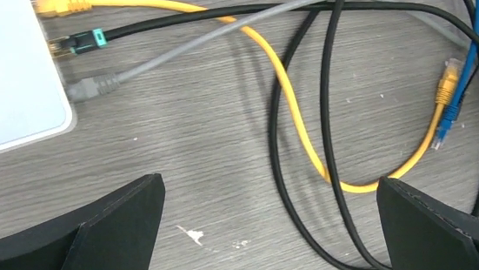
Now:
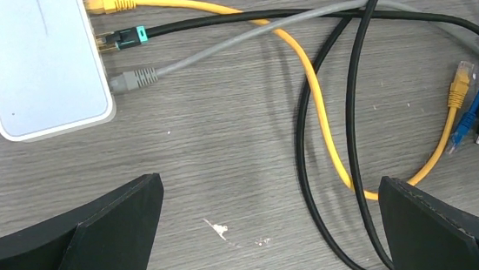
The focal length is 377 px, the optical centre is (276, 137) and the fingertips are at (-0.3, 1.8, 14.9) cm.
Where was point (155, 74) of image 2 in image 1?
[116, 80]
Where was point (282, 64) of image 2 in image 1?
[251, 60]
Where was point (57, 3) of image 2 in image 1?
[3, 8]
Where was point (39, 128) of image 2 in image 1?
out of view
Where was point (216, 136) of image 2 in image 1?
[186, 139]
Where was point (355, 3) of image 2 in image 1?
out of view
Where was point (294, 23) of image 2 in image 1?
[262, 20]
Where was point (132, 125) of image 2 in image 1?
[96, 134]
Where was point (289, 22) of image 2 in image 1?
[257, 18]
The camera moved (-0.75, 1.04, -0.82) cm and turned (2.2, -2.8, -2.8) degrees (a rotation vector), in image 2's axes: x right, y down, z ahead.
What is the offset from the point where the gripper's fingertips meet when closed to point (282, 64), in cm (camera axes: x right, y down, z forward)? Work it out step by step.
Same point in image 1: (251, 60)
Lens distortion: small, but the shift is too small to rely on once the turn is undone
Depth: about 30.8 cm
Right of the camera = (x - centre x) * depth / focal length = (282 - 276) * 30.8 / 377 = 0.5 cm
Down from the camera = (y - centre y) * depth / focal length = (64 - 137) * 30.8 / 377 = -6.0 cm
From the fingertips = (right, down, depth) - fingertips = (0.5, -6.0, 30.8) - (-0.3, 1.8, 14.9) = (0.8, -7.8, 15.9) cm
Between the fingers? no
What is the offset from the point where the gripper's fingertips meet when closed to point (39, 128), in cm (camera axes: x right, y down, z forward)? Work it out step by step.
Same point in image 1: out of view, so can't triangulate
Depth: about 23.7 cm
Right of the camera: about -15.1 cm
Down from the camera: about -0.6 cm
From the fingertips = (right, down, depth) - fingertips = (-15.1, -0.6, 23.7) - (-0.3, 1.8, 14.9) = (-14.8, -2.4, 8.8) cm
Between the fingers? no
